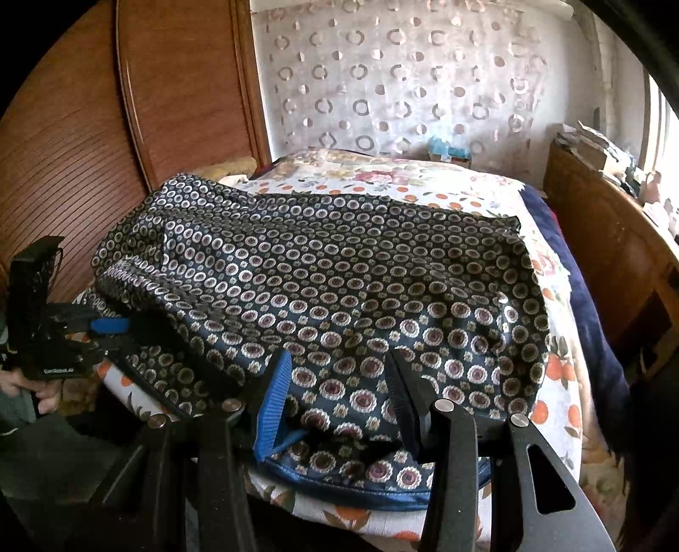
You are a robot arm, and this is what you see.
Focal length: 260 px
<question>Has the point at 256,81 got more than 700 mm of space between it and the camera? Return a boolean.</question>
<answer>true</answer>
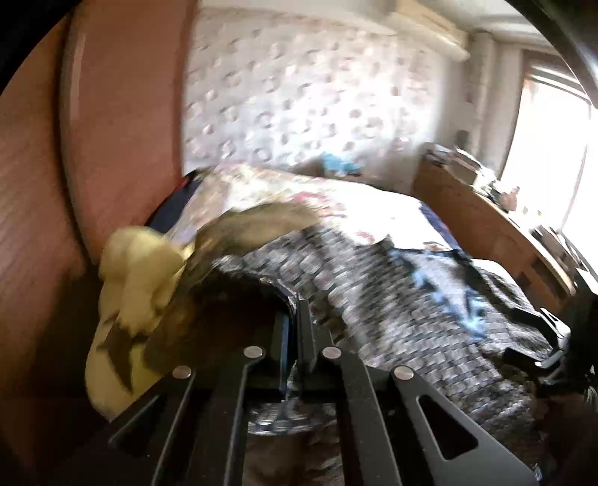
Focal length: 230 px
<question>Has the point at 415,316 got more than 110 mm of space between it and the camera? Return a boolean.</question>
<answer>true</answer>
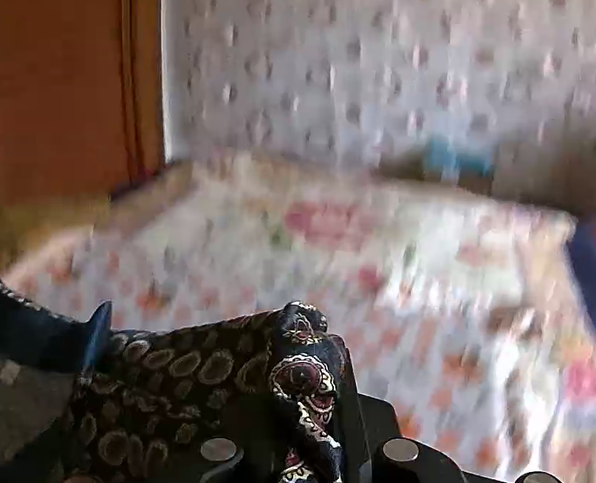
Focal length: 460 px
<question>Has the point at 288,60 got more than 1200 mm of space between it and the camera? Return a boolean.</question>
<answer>true</answer>
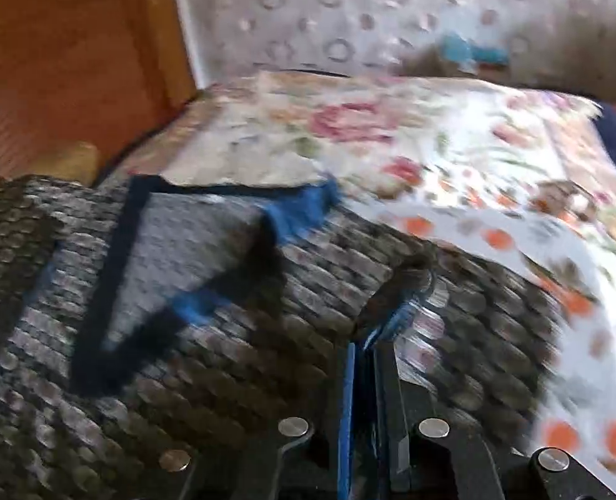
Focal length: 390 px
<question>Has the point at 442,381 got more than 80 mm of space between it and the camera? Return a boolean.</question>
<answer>true</answer>
